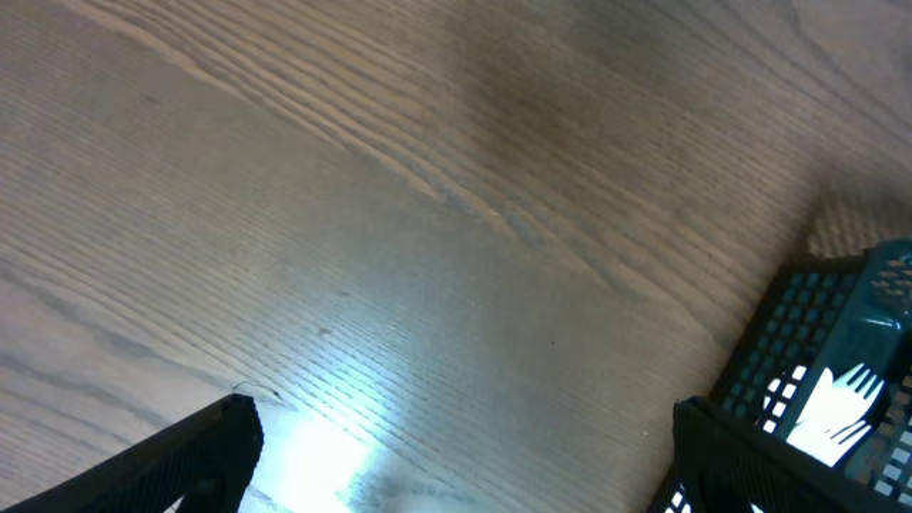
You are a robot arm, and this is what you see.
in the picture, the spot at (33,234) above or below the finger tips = above
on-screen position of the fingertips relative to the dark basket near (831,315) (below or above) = below
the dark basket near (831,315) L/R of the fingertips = right
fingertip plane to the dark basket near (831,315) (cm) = 15.5
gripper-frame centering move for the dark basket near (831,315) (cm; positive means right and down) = (21.7, 7.6)
